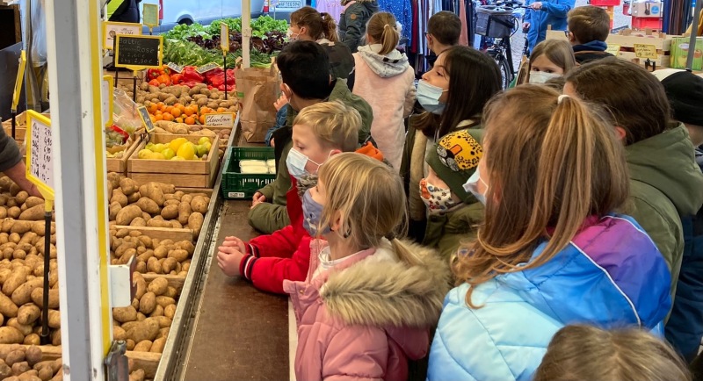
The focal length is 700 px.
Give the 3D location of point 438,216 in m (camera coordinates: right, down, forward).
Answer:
(0.29, 0.09, 2.33)

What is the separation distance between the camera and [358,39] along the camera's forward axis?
8180 mm

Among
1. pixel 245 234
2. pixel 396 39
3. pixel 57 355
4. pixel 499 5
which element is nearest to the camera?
pixel 57 355

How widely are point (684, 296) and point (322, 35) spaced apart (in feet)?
13.8

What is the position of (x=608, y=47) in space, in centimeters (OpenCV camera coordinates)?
(229, -127, 624)

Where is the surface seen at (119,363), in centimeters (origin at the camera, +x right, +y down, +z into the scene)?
(-45, 34, 137)

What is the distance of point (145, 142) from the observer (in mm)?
4301

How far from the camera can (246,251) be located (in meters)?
2.75

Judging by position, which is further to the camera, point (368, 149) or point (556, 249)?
point (368, 149)

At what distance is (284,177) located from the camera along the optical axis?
3145 millimetres

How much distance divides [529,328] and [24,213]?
111 inches

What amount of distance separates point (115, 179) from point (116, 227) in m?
0.50

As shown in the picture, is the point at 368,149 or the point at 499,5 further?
the point at 499,5

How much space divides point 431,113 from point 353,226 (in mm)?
1459

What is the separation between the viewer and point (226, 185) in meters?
3.70

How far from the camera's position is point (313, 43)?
356cm

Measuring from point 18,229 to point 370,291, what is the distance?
7.43 feet

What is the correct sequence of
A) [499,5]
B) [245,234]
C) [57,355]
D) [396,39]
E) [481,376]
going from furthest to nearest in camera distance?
[499,5] > [396,39] > [245,234] > [57,355] > [481,376]

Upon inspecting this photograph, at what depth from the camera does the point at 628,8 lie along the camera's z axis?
10.8 metres

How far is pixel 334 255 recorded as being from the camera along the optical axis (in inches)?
80.7

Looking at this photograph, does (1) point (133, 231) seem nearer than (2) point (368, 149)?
No

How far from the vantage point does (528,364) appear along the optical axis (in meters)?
1.36

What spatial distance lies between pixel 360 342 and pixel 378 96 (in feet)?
11.5
